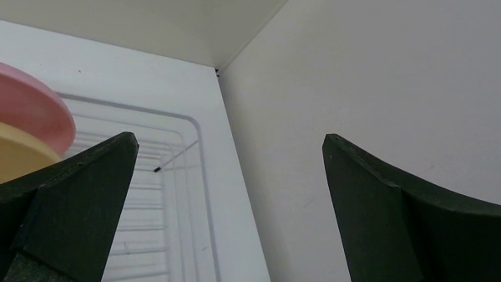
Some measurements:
need to line the fingers up with the pink plate at (6, 95), which way, left or right? Tell me briefly.
That's left.
In order to align with the orange-yellow plate at (2, 152), should the arm translate left or right? Tell me briefly.
Hmm, left.
Would the gripper still be short of the pink plate at (6, 95) after advancing 40 mm in the direction it points?
yes
